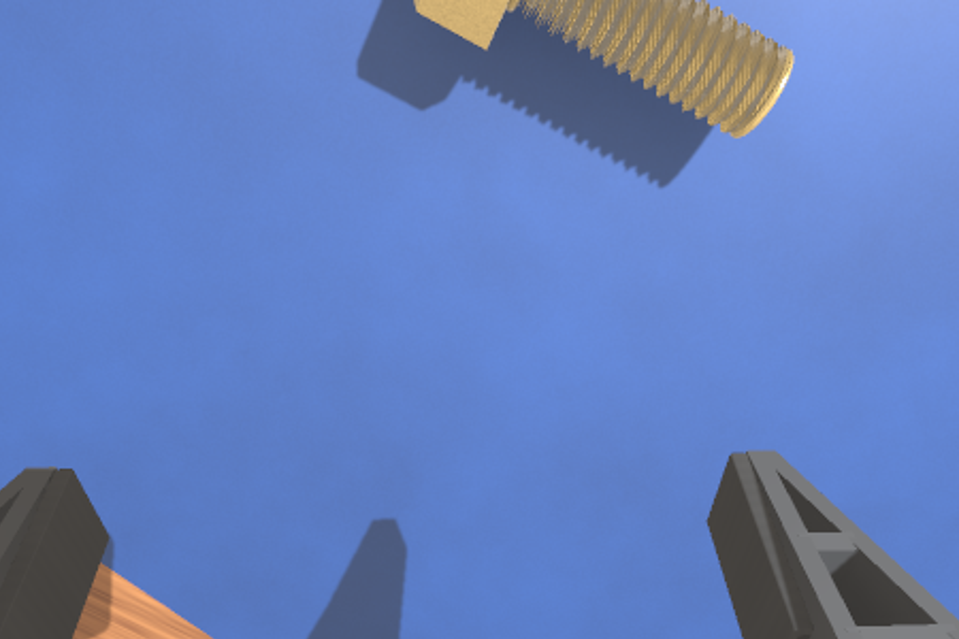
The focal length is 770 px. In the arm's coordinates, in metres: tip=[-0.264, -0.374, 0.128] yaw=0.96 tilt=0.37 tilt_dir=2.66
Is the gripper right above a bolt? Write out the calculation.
Bolt: at (653, 50)
Spot straight below the gripper: (447, 287)
Offset right in the picture ≈ 0.043 m
Offset up in the picture ≈ 0.053 m
Picture right, in the arm's axes = (cos(yaw), sin(yaw)) = (cos(0.96), sin(0.96)) = (0.574, 0.819)
Picture up, in the arm's axes = (-sin(yaw), cos(yaw)) = (-0.819, 0.574)
Move = offset right × picture right + offset up × picture up = 0.043 × (0.574, 0.819) + 0.053 × (-0.819, 0.574) = (-0.019, 0.066) m
Target = tip + move = (-0.264, -0.374) + (-0.019, 0.066) = (-0.283, -0.308) m
Distance to move = √((-0.019)² + 0.066²) = 0.069 m
Lined up (within 0.02 m)? 0.069 ≥ 0.02, so no
